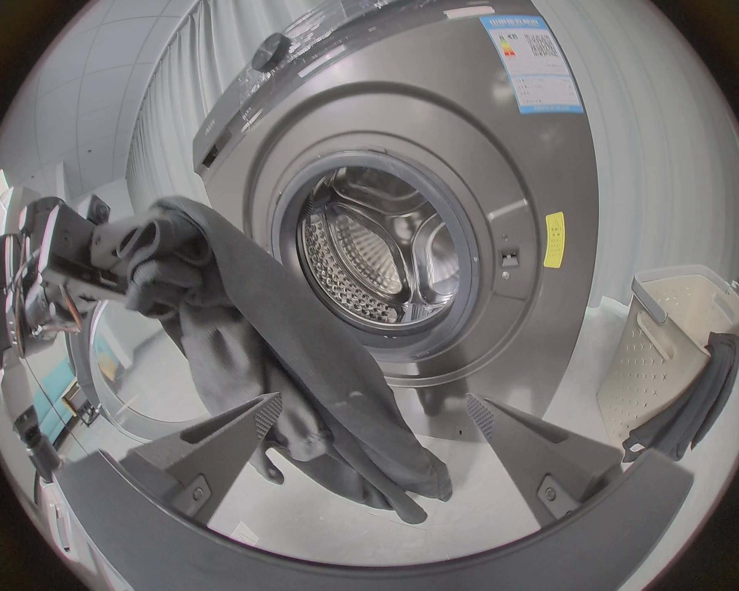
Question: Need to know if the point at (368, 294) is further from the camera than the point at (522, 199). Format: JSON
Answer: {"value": true}

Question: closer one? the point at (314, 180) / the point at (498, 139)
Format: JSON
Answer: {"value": "point at (498, 139)"}

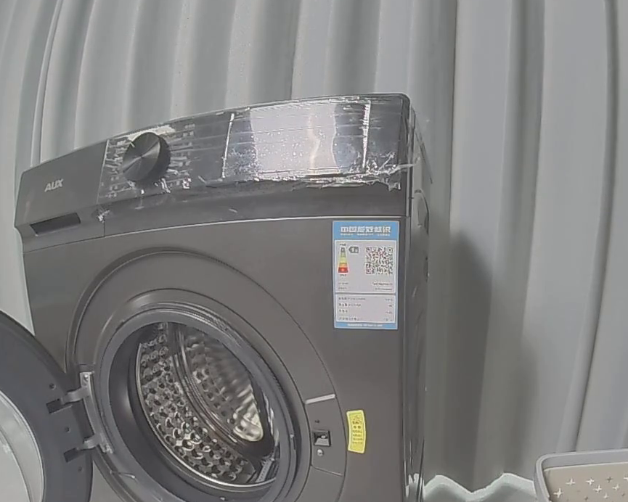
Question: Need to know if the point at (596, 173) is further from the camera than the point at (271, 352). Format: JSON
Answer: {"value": true}

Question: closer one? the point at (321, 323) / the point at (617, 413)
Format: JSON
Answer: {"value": "point at (321, 323)"}

